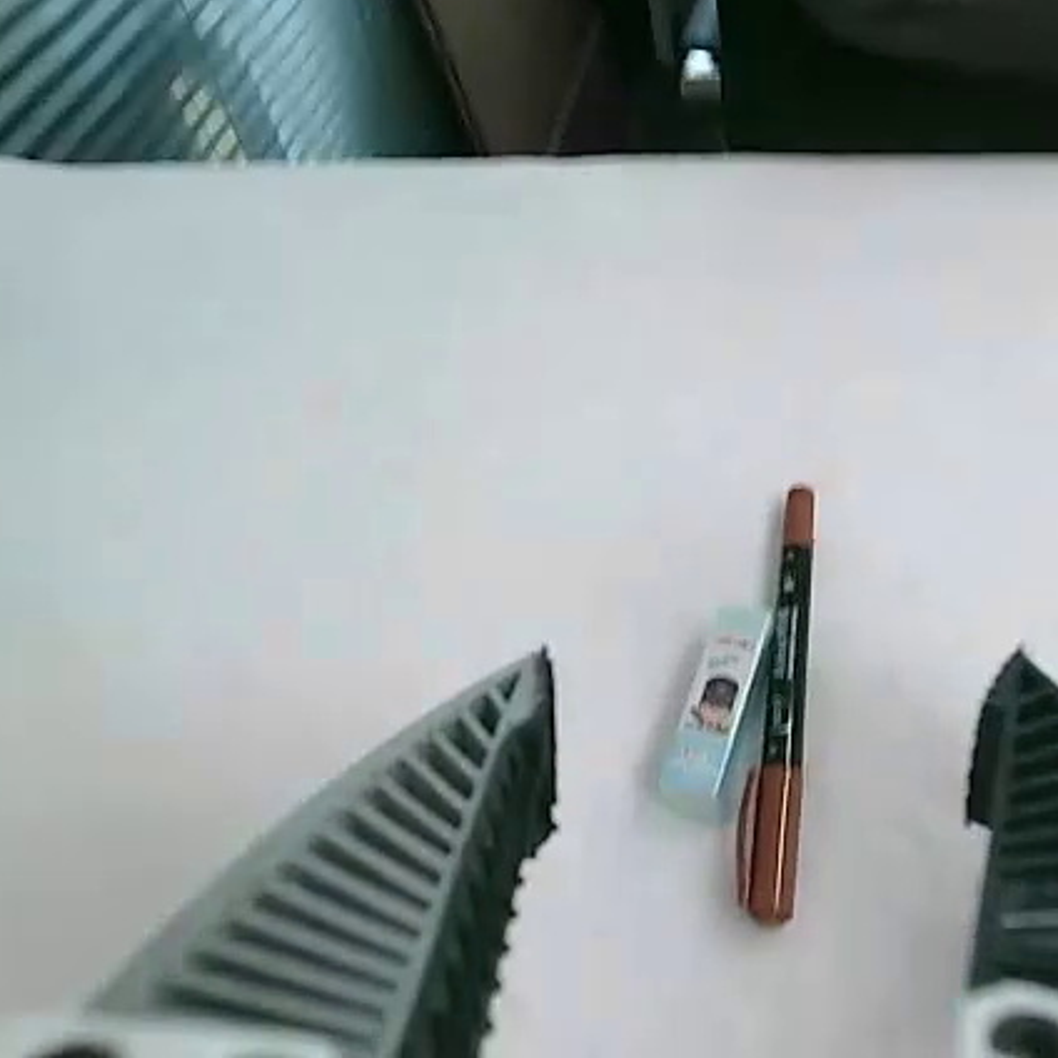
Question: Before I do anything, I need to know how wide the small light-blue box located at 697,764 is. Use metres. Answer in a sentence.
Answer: The small light-blue box located at 697,764 is roughly 0.017 m across.

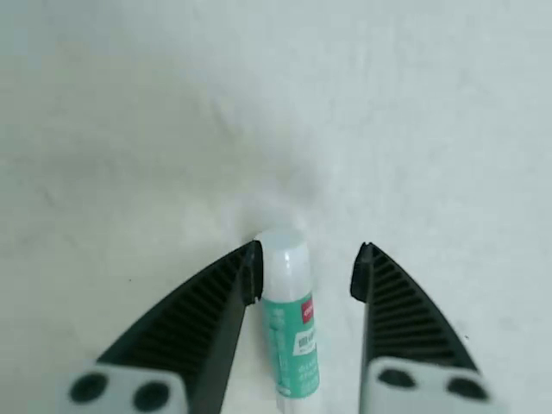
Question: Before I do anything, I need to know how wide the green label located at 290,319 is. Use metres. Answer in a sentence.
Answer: The green label located at 290,319 is roughly 0.019 m across.

